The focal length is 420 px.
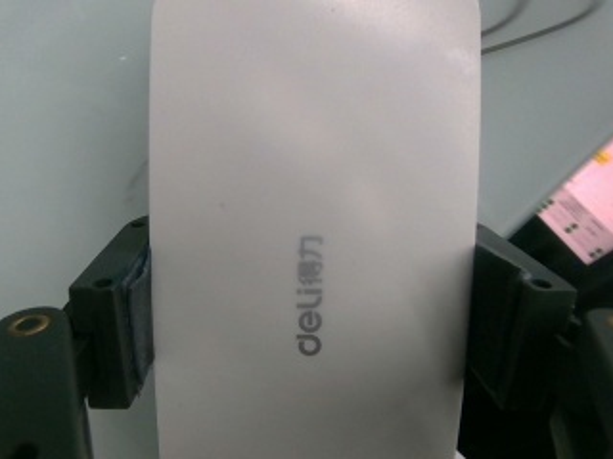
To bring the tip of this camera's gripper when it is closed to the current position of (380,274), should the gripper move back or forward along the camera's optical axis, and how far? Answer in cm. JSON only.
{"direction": "back", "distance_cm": 2.9}

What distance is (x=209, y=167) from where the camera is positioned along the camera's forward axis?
79 mm

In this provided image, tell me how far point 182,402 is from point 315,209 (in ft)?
0.160

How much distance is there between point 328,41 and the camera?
8.0 centimetres

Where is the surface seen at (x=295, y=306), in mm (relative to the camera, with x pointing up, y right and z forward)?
(-15, -2, 83)

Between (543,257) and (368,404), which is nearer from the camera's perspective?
(368,404)

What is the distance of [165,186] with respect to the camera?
0.078 meters

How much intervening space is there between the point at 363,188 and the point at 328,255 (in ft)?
0.048

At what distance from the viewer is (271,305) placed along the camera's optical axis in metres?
0.083

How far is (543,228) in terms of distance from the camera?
1.496 meters

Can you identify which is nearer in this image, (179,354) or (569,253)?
(179,354)

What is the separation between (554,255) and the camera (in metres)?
1.510

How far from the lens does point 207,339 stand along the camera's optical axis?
0.272 feet

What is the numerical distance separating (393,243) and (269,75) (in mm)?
40

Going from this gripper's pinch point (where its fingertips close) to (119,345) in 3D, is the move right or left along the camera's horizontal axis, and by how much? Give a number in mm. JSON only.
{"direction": "left", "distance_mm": 30}

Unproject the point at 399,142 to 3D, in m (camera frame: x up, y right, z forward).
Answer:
(0.017, 0.018, 0.082)

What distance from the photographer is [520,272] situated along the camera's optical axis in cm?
7.7

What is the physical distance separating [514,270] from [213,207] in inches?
2.22

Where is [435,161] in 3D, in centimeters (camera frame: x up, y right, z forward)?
(1.3, 2.5, 8.3)

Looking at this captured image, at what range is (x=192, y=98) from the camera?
3.05 inches

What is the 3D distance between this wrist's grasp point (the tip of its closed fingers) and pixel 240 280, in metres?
0.033

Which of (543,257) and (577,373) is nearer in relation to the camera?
(577,373)

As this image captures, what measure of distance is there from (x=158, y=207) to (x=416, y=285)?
2.10 inches

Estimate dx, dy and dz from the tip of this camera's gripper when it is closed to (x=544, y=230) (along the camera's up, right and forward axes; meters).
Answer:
(0.003, 0.810, 1.382)

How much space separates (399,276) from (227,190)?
0.125 ft
